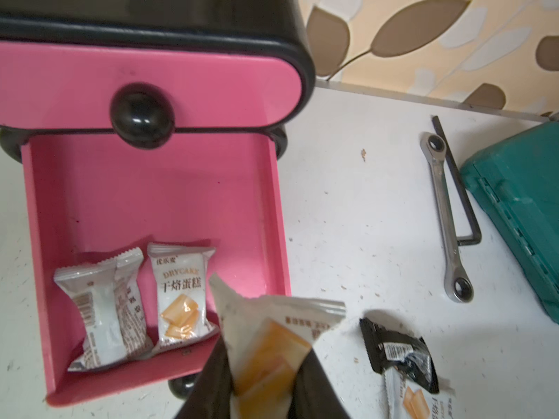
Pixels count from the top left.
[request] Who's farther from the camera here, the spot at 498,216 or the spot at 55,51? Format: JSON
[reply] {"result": "spot at 498,216"}
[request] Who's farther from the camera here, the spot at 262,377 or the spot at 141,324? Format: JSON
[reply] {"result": "spot at 141,324"}
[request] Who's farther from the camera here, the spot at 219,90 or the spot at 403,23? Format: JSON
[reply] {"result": "spot at 403,23"}
